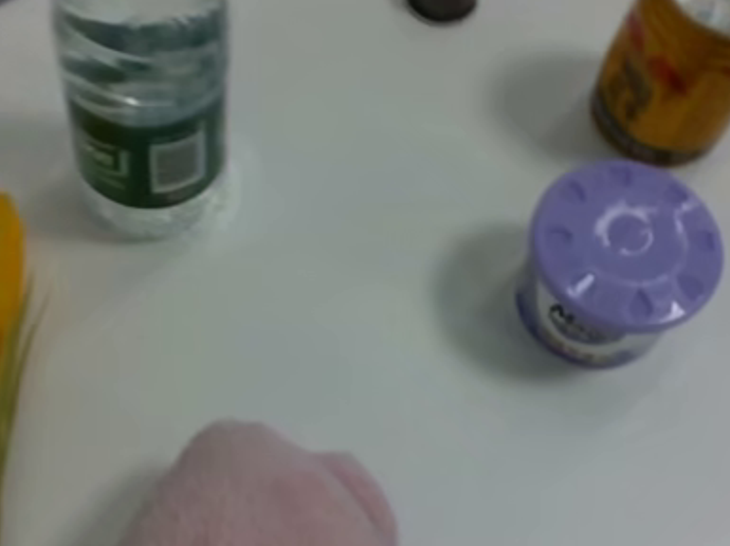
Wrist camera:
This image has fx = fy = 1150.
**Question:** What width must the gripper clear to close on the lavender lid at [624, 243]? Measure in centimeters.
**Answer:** 7.3 centimeters

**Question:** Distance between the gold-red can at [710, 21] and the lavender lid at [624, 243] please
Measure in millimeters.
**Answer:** 98 millimeters

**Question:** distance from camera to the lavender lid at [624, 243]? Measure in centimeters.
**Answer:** 43.5 centimeters

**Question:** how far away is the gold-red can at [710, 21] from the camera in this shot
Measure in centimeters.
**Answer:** 45.4 centimeters

